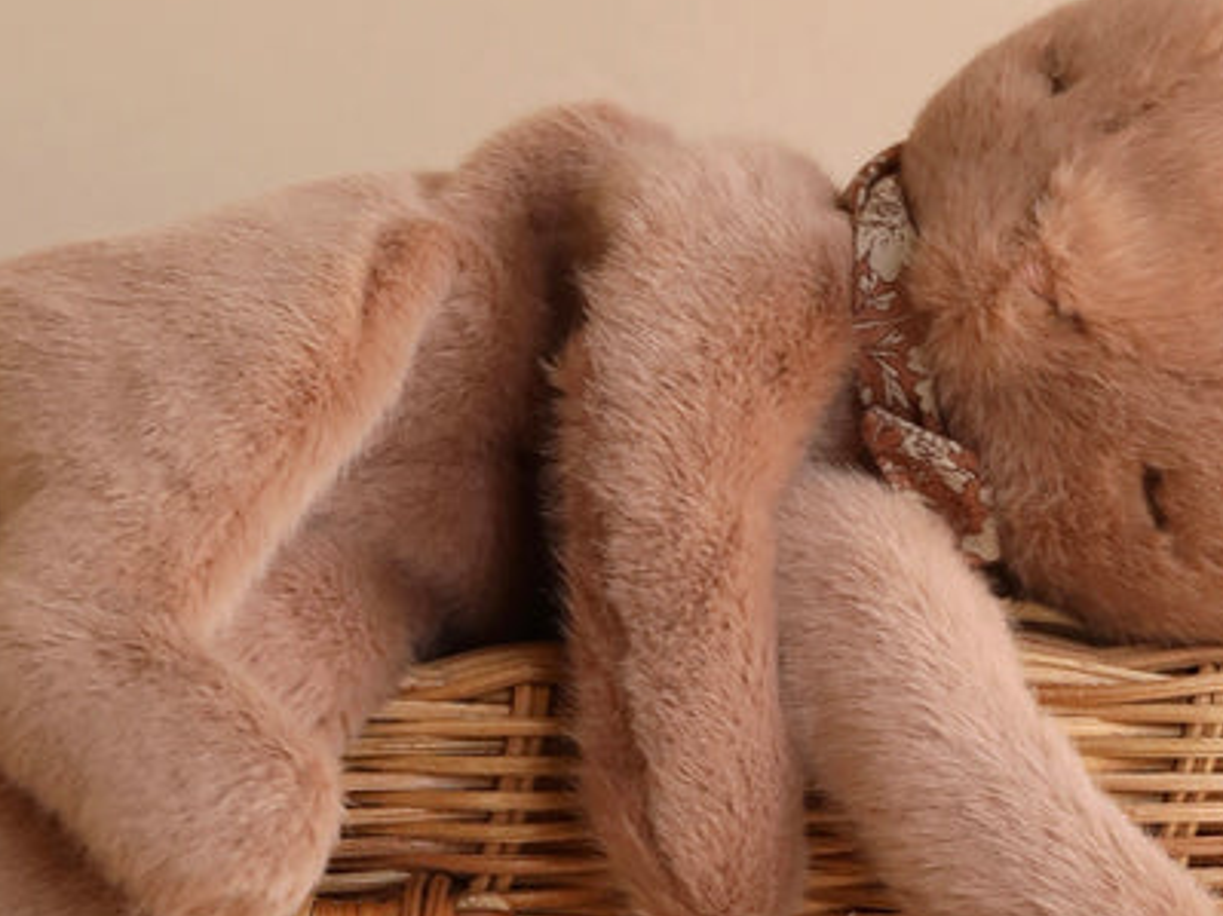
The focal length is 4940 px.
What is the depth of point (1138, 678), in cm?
70.5
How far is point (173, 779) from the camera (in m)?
0.657
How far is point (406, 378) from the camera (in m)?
0.718
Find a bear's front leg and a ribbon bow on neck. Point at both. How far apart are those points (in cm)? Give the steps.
Bear's front leg: at (979, 779), depth ≈ 67.3 cm
Ribbon bow on neck: at (905, 369), depth ≈ 71.8 cm
Gap across the image ≈ 5.7 cm
Depth gap = 71.8 − 67.3 = 4.5 cm
Straight-line distance = √(gap across the image² + depth gap²) = √(5.7² + 4.5²) = 7.3 cm
